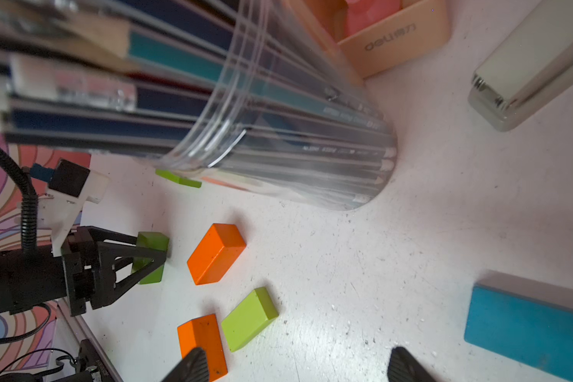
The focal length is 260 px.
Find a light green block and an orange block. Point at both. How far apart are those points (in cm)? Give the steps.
Light green block: at (255, 313), depth ≈ 23.7 cm
Orange block: at (221, 245), depth ≈ 24.9 cm
Difference in the image plane ≈ 6.6 cm
Depth difference = 24.9 − 23.7 = 1.2 cm
Total distance = √(difference in the image plane² + depth difference²) = √(6.6² + 1.2²) = 6.7 cm
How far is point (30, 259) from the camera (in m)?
0.260
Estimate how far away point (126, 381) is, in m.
0.397
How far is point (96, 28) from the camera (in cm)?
5.2
